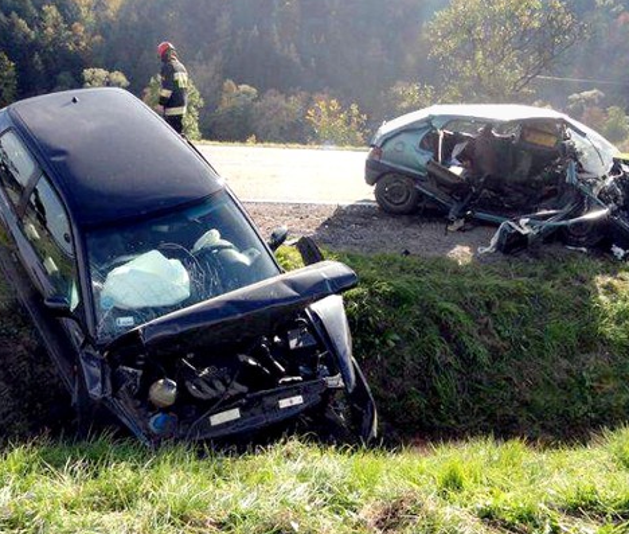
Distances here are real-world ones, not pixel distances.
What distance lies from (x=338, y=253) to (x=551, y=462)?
3738mm

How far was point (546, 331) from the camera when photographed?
7020 mm

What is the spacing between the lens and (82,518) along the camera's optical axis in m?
2.95

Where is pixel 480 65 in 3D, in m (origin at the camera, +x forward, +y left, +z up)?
(39.88, -9.72, 11.81)

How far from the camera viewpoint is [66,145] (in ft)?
17.3

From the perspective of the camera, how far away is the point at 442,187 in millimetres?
8732

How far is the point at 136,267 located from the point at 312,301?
1.27 m

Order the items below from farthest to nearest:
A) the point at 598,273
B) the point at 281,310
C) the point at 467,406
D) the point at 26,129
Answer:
the point at 598,273, the point at 467,406, the point at 26,129, the point at 281,310

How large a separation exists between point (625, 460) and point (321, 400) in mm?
1920

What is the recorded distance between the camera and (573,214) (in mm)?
8015

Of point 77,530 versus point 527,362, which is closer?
point 77,530

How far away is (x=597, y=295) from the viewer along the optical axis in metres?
7.39

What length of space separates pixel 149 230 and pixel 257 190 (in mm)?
5521

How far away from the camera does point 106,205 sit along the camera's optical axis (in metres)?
4.84

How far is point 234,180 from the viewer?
1090cm

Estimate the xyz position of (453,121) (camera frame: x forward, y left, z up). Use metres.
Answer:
(8.78, -1.79, 1.87)

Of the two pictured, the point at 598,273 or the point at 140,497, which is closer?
the point at 140,497

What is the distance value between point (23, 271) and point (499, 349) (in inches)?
176

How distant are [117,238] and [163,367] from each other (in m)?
0.99

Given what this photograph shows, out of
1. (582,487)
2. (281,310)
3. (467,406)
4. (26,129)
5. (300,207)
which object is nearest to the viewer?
(582,487)

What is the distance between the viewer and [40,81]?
73.4 meters

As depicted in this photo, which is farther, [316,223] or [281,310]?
[316,223]

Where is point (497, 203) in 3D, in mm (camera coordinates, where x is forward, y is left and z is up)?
(8706, -2329, 804)
